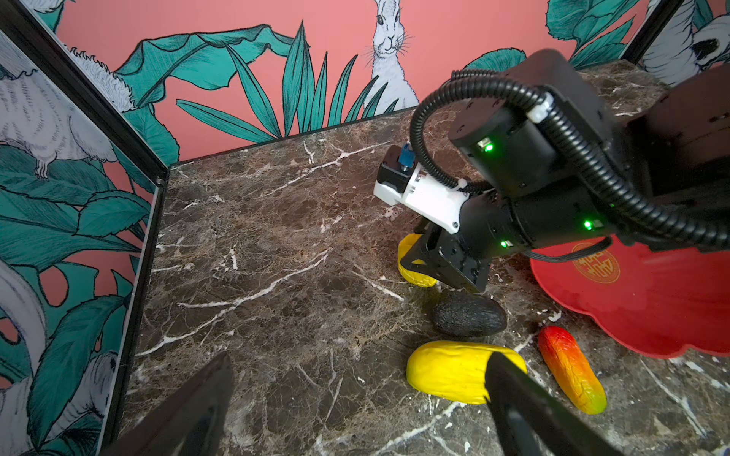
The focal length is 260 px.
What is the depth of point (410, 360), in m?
0.29
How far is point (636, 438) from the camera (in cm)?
26.5
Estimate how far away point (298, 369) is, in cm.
31.9
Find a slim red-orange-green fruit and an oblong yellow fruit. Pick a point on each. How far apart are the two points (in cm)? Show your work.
Slim red-orange-green fruit: at (566, 361), depth ~ 27.6 cm
Oblong yellow fruit: at (447, 366), depth ~ 27.2 cm
Gap across the image ~ 13.0 cm
Depth gap = 27.6 - 27.2 = 0.4 cm
Straight-line distance = sqrt(gap across the image**2 + depth gap**2) = sqrt(13.0**2 + 0.4**2) = 13.0 cm
